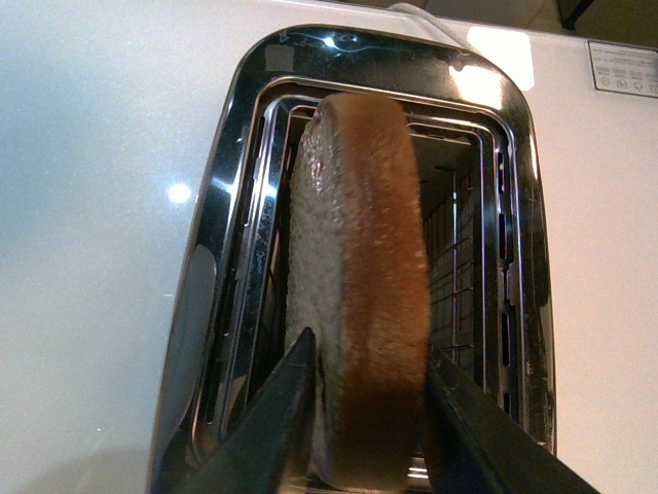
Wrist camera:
**Question:** Distance of the bread at pixel (360, 237) relative to the spot at (145, 297), in metres? Round it.
**Answer:** 0.31 m

**Question:** What's the camera's distance to the bread at pixel (360, 237), in metres? Round it.
**Answer:** 0.08 m

**Question:** What's the distance to the spot at (145, 297) from the camera position, in metres? Round it.
**Answer:** 0.34 m

**Question:** Tell me if the spot at (391, 246) is nearer to the camera than 0.04 m.
**Answer:** no

